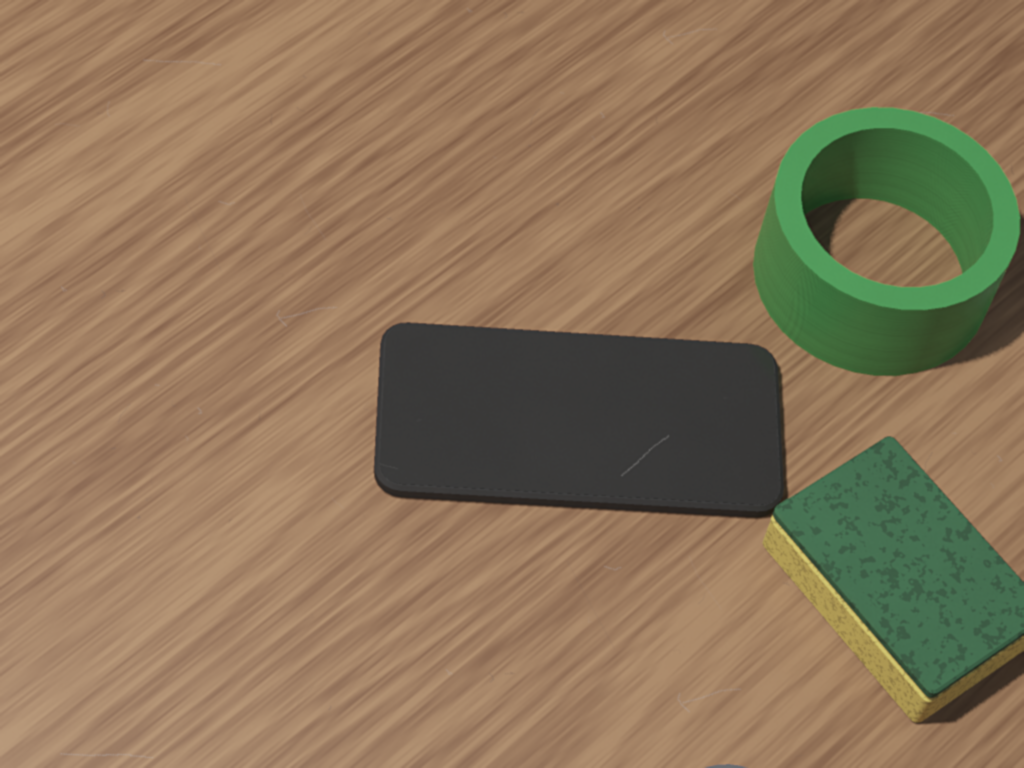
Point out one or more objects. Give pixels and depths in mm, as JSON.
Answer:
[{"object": "sponge", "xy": [901, 577], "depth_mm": 905}]

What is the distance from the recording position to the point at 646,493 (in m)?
0.938

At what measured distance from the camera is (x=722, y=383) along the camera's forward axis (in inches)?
38.04

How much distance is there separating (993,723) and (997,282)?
0.563 feet

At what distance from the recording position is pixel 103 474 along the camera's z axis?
0.930 meters

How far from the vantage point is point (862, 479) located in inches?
36.44

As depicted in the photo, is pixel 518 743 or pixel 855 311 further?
pixel 855 311

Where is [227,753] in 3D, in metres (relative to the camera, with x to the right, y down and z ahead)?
(-0.100, 0.130, 0.877)

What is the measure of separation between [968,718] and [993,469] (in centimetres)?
10.7

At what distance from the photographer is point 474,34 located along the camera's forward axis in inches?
41.59

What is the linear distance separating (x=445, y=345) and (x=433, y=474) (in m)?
0.058

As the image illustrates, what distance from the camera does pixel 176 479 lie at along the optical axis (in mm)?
932

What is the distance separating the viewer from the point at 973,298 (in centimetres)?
95.2

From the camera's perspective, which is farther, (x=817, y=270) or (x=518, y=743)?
(x=817, y=270)

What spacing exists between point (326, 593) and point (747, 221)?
24.2 cm

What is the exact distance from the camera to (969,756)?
2.959 feet

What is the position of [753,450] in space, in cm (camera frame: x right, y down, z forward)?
(9.2, 2.5, 95.2)
